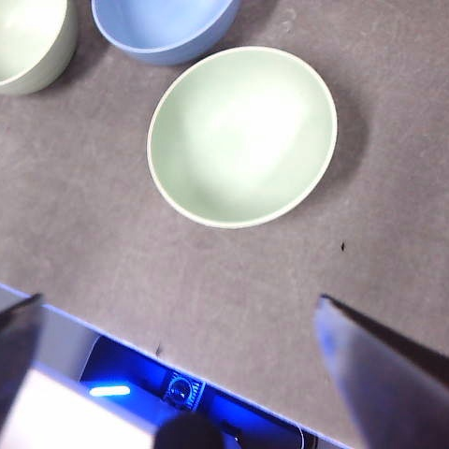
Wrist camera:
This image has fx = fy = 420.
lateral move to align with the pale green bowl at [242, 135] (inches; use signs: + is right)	2.0
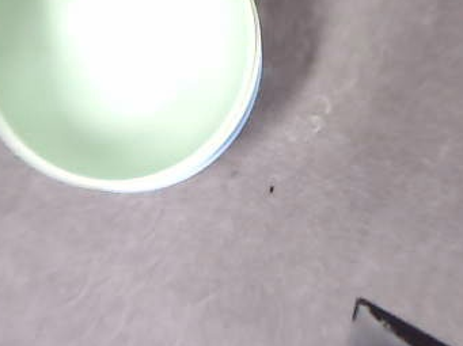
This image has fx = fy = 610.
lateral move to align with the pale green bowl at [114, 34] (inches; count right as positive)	-1.2
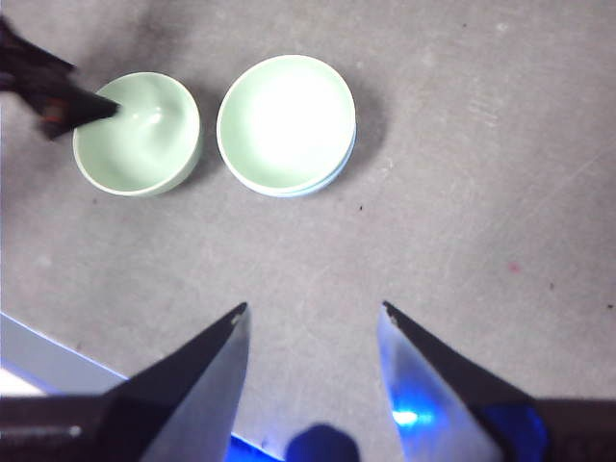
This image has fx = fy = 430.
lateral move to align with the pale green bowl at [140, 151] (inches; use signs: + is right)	-7.8
